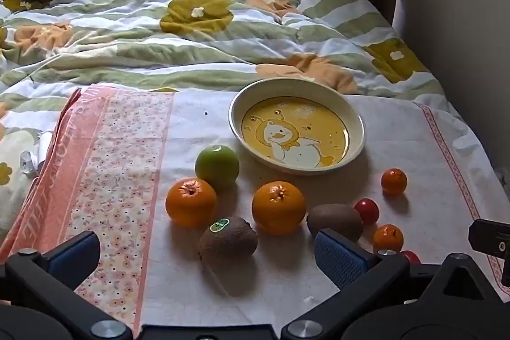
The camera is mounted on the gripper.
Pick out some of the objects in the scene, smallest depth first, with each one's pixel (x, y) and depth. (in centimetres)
- brown kiwi: [232, 237], 32.5 cm
- orange fruit: [390, 237], 32.6 cm
- brown kiwi: [343, 219], 33.9 cm
- orange fruit: [278, 207], 34.2 cm
- orange fruit: [190, 203], 35.4 cm
- cherry tomato: [368, 211], 35.8 cm
- cherry tomato: [394, 181], 38.2 cm
- green lime: [218, 165], 38.9 cm

